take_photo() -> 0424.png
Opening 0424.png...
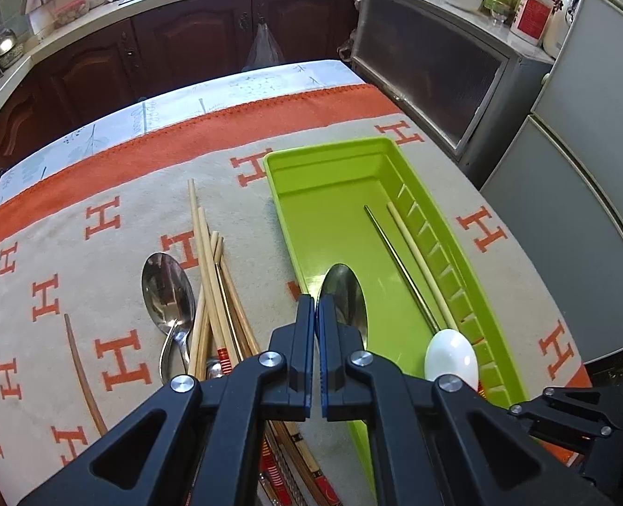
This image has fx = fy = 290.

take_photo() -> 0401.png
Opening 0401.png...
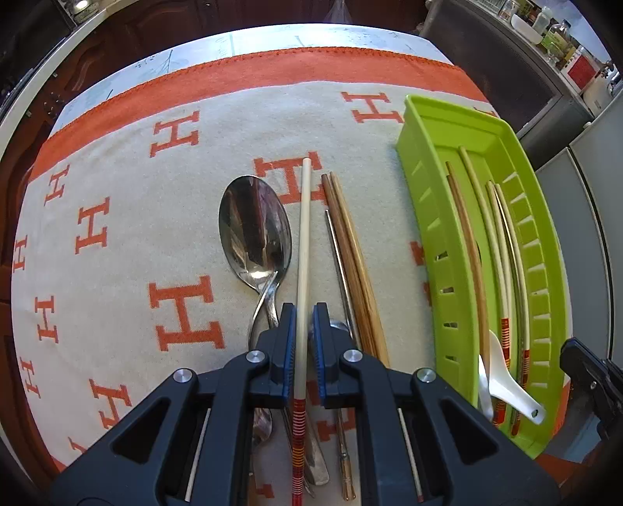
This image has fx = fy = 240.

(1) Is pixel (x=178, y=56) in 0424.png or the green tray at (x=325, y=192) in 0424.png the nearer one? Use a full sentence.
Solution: In the comparison between pixel (x=178, y=56) in 0424.png and the green tray at (x=325, y=192) in 0424.png, the closer to the camera is the green tray at (x=325, y=192) in 0424.png.
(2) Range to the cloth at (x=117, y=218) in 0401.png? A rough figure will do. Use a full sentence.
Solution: Looking through the camera, the cloth at (x=117, y=218) in 0401.png is about 15 centimeters away.
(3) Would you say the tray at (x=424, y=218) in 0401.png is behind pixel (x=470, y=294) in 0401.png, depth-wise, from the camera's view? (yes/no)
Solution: Yes
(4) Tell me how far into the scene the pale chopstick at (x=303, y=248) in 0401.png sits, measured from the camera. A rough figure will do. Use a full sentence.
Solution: The pale chopstick at (x=303, y=248) in 0401.png is at a depth of 14 centimeters.
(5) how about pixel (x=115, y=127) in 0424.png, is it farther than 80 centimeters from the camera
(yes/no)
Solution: No
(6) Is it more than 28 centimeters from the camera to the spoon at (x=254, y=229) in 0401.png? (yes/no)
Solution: No
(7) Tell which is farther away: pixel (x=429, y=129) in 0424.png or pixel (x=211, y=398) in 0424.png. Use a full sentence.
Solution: Measured from the camera, the farther of pixel (x=429, y=129) in 0424.png and pixel (x=211, y=398) in 0424.png is pixel (x=429, y=129) in 0424.png.
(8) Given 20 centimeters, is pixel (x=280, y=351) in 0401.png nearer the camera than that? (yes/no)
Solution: Yes
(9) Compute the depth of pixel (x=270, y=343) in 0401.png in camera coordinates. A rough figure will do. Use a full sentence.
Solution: The depth of pixel (x=270, y=343) in 0401.png is 9 centimeters.
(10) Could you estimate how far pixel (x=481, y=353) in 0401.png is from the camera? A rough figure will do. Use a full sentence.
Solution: The range from the camera to pixel (x=481, y=353) in 0401.png is 11 centimeters.
